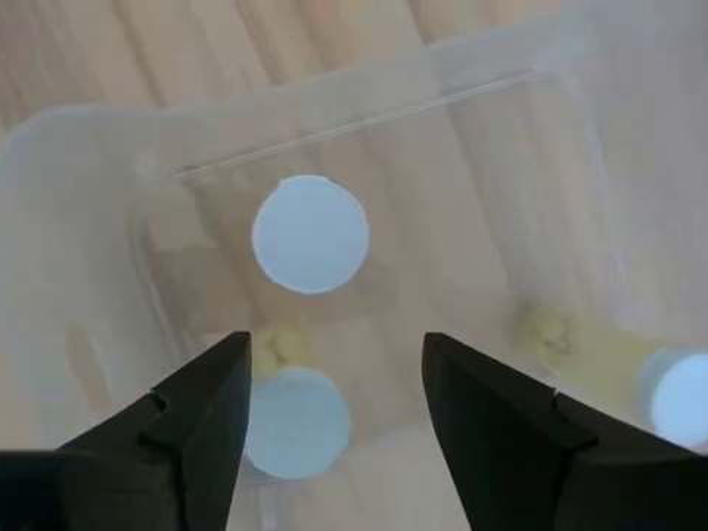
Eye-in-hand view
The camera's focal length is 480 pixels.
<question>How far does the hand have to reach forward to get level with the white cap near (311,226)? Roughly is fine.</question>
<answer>0.01 metres</answer>
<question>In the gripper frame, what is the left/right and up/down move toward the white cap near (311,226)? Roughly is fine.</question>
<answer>0.01 metres to the left, 0.03 metres up</answer>
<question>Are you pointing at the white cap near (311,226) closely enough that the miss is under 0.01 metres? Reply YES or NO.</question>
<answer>NO</answer>
